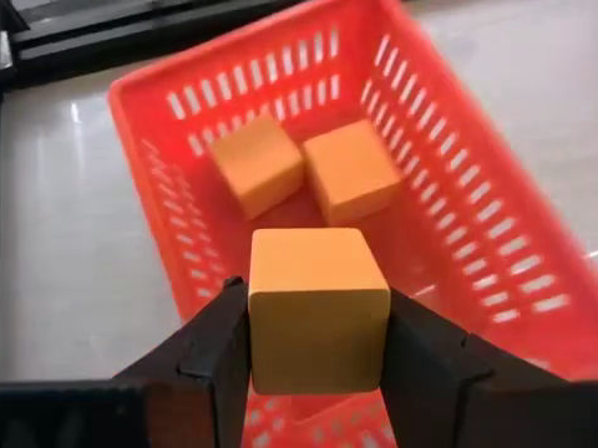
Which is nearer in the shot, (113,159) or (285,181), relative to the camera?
(285,181)

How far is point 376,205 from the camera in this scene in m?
0.17

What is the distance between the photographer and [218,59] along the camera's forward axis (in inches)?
6.08

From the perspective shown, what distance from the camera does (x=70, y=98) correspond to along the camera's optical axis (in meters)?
0.21

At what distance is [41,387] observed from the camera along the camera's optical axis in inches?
1.32

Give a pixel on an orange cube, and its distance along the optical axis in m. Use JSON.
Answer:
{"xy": [318, 305], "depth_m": 0.084}

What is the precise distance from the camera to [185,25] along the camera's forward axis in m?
0.21

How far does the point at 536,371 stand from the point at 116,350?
0.534 ft

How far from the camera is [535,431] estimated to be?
0.155 feet

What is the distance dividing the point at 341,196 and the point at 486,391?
105mm

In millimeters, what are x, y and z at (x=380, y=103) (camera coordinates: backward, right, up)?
(-182, 36, 54)

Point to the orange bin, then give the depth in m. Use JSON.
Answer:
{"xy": [496, 237], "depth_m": 0.145}

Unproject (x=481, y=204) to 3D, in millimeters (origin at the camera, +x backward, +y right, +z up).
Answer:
(-147, 65, 7)

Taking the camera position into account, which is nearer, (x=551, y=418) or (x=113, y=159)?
(x=551, y=418)

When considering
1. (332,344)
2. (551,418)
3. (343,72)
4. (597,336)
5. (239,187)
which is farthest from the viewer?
(343,72)

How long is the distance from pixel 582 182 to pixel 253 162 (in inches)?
5.95

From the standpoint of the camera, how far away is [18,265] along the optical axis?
0.608 feet

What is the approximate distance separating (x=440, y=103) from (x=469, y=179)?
2.9 centimetres

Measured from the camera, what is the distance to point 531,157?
0.644 ft
